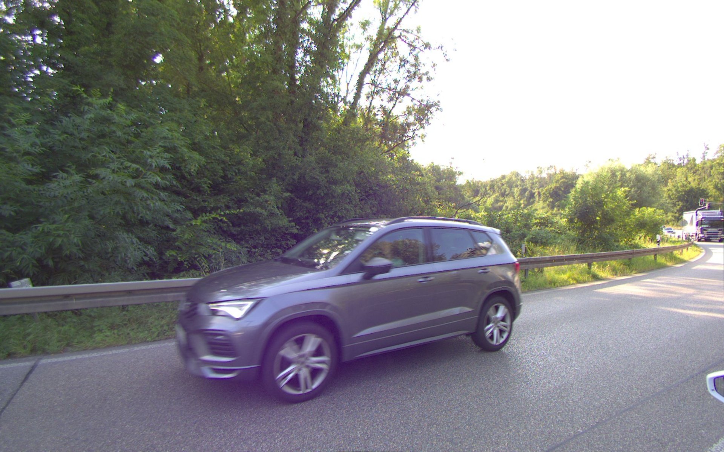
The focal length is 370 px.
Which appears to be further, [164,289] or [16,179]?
[16,179]

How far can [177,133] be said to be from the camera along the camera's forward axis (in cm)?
931

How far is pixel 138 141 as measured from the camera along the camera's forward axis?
8480mm

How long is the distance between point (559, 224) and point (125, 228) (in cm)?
2679

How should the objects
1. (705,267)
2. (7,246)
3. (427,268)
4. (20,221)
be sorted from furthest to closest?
1. (705,267)
2. (20,221)
3. (7,246)
4. (427,268)

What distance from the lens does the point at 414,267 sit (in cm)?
396

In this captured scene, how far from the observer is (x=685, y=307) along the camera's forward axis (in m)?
7.28

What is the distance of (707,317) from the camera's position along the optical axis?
20.9ft

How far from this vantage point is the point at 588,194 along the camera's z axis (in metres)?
19.3

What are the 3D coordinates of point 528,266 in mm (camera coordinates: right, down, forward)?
(2193, 482, 4962)

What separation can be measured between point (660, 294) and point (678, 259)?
43.9 ft

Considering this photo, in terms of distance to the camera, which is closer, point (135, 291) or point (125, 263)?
point (135, 291)

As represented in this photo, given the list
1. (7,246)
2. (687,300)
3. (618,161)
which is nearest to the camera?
(7,246)

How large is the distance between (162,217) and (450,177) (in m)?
20.5

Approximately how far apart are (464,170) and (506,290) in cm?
2070

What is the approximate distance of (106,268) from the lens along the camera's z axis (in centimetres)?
658

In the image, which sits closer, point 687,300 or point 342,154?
point 687,300

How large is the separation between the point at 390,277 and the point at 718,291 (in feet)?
32.7

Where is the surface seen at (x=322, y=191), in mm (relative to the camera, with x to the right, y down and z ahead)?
(-1734, -1454, 15145)

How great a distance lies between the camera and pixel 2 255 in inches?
197

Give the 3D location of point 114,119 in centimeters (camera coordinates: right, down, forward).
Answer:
(-481, -202, 715)

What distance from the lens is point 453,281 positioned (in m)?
4.15

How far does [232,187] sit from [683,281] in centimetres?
1426
